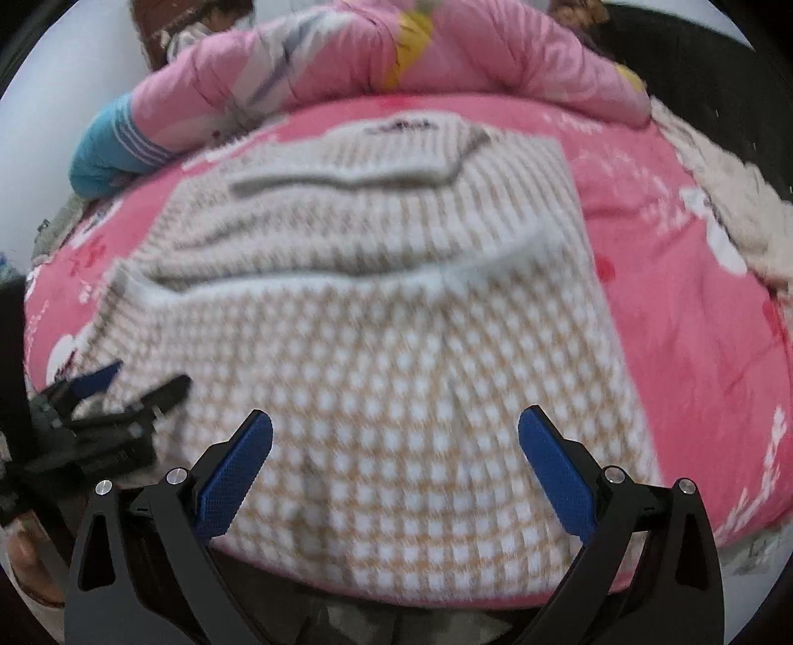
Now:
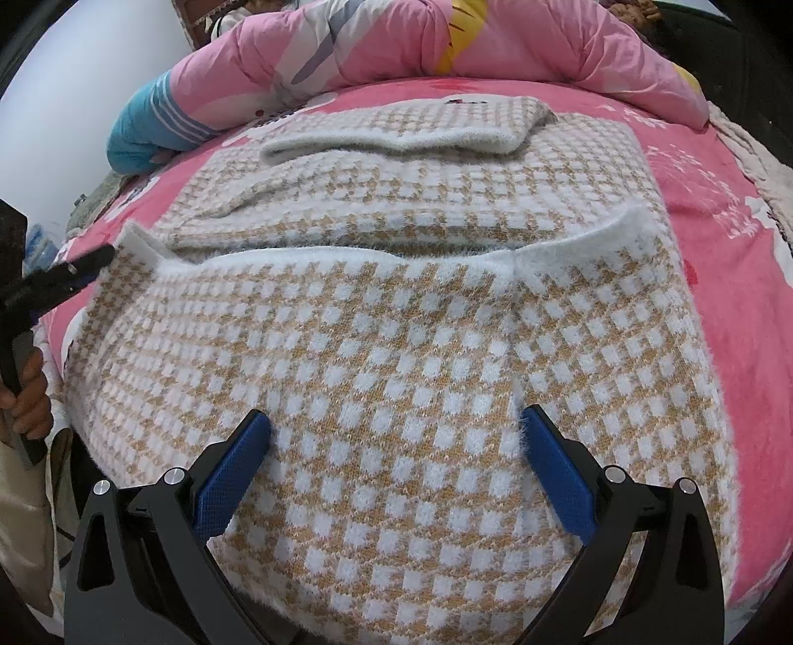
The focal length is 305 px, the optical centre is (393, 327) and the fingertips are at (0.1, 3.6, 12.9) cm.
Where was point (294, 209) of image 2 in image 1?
[264, 242]
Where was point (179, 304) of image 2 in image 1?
[173, 329]
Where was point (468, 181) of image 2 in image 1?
[406, 210]
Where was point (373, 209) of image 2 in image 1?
[329, 241]
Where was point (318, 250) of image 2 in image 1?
[289, 279]
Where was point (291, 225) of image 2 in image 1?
[264, 257]
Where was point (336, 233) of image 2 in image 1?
[301, 263]
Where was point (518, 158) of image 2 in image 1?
[451, 182]
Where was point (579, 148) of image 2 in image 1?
[506, 169]
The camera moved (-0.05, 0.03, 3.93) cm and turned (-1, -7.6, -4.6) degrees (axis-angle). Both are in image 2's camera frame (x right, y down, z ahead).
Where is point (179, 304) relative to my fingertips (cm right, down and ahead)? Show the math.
Match in image 1: (173, 329)
Lens distortion: too large to triangulate
Depth ≈ 15.2 cm
Right of the camera ≈ -13.0 cm
Down from the camera ≈ -1.4 cm
From the fingertips = (right, down, depth) - fingertips = (-13.0, -1.4, 15.2) - (0.1, 3.6, 12.9) = (-13.1, -5.0, 2.3) cm
Would the fingertips close on that exact spot? no
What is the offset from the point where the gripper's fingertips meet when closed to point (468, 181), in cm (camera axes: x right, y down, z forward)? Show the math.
Match in image 1: (406, 210)
Lens distortion: too large to triangulate
Depth ≈ 15.4 cm
Right of the camera ≈ 4.2 cm
Down from the camera ≈ -8.2 cm
From the fingertips = (right, down, depth) - fingertips = (4.2, -8.2, 15.4) - (0.1, 3.6, 12.9) = (4.1, -11.8, 2.5) cm
Would the fingertips close on that exact spot? no
